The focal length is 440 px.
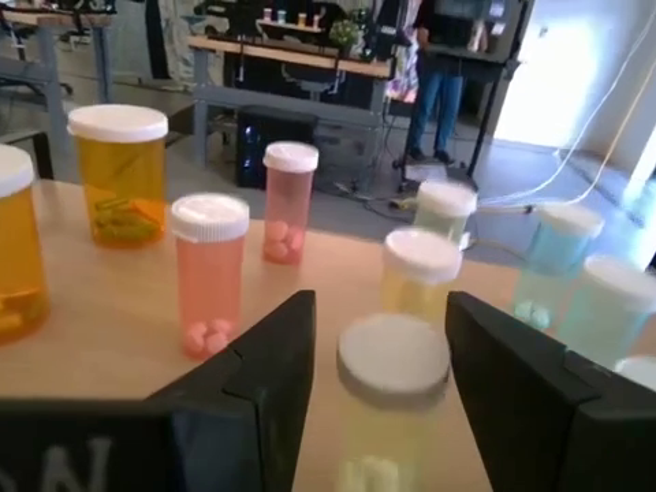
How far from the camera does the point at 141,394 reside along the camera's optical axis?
15.5 centimetres

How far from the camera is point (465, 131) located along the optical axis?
14.415 feet

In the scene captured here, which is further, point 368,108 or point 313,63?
point 368,108

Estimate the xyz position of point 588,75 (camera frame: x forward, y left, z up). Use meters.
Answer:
(4.136, -2.518, 1.646)

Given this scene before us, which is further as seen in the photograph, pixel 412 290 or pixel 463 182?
pixel 463 182

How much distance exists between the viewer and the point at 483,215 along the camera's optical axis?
2.865m

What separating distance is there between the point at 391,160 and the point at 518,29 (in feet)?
4.446

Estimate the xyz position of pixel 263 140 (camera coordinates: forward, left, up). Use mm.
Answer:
(2783, 409, 671)

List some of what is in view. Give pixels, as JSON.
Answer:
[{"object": "yellowish bottle", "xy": [392, 398]}]

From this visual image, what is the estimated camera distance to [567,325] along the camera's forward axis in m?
0.164

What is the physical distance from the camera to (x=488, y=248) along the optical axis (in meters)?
2.455

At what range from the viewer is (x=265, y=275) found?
232mm

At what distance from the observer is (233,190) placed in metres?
2.758

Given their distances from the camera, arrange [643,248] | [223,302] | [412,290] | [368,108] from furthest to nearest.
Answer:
1. [368,108]
2. [643,248]
3. [223,302]
4. [412,290]

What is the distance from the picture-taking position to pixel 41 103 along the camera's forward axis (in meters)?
3.097

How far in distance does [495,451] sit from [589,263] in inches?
3.90

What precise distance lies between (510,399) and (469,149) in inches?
166.07

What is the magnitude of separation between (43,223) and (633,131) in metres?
5.024
